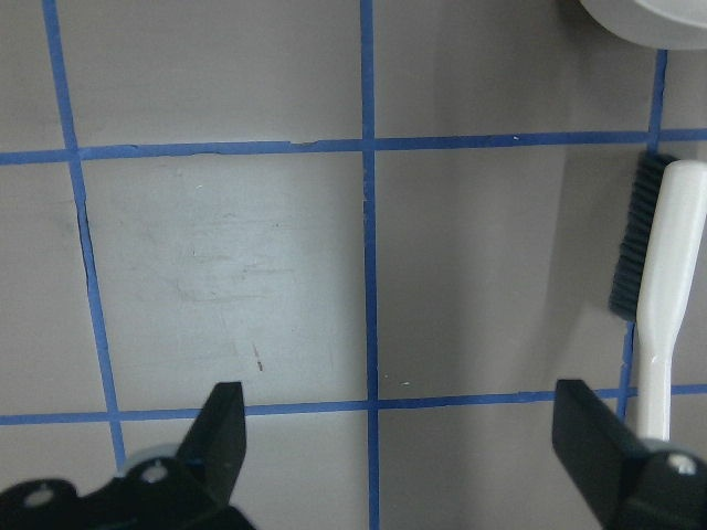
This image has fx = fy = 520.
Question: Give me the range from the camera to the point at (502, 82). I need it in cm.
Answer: 41.7

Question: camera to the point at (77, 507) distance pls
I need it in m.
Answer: 0.088

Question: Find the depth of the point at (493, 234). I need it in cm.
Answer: 44.9

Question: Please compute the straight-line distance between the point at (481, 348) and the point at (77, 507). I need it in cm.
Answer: 42.0

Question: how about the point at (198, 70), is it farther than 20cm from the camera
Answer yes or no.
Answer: Yes

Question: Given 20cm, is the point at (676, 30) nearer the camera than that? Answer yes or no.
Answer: No

